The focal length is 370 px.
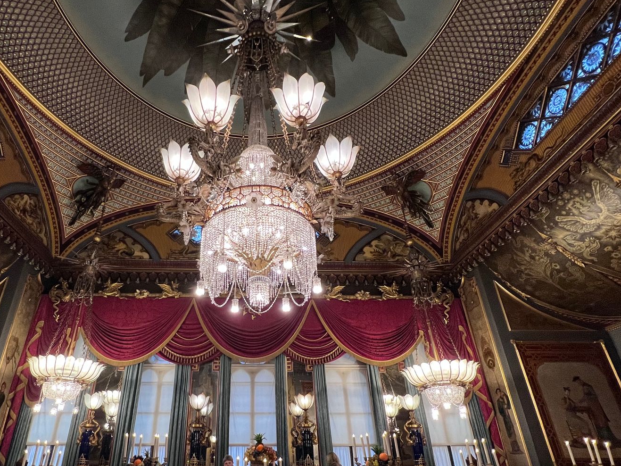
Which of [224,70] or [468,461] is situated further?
[224,70]

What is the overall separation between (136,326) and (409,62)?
265 inches

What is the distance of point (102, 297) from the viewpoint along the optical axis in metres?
6.81

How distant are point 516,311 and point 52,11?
8947 millimetres

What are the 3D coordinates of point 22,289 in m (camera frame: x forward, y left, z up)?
(5.96, 5.30, -1.04)

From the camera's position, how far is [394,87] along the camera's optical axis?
6.95 metres

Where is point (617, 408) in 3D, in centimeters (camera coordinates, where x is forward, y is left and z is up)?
(691, -512, -304)

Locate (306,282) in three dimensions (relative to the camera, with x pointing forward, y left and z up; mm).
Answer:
(4181, 90, -576)

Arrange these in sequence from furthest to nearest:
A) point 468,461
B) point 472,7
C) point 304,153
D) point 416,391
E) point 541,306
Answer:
point 416,391 > point 541,306 > point 472,7 > point 468,461 > point 304,153

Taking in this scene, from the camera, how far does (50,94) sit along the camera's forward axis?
18.7 ft

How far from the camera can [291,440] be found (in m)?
8.02

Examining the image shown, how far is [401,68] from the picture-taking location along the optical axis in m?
6.71

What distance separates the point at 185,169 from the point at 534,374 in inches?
262

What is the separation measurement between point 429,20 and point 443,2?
10.2 inches

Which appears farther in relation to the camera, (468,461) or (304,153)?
(468,461)

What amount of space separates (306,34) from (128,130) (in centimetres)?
354

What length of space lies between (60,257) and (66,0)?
14.3 ft

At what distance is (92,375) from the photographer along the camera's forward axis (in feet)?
16.0

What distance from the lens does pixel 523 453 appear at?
6.23 metres

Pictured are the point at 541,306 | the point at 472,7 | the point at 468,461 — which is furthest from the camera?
the point at 541,306

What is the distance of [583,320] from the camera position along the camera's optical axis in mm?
7379

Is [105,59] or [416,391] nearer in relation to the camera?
[105,59]

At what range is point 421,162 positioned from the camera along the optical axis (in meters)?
7.46
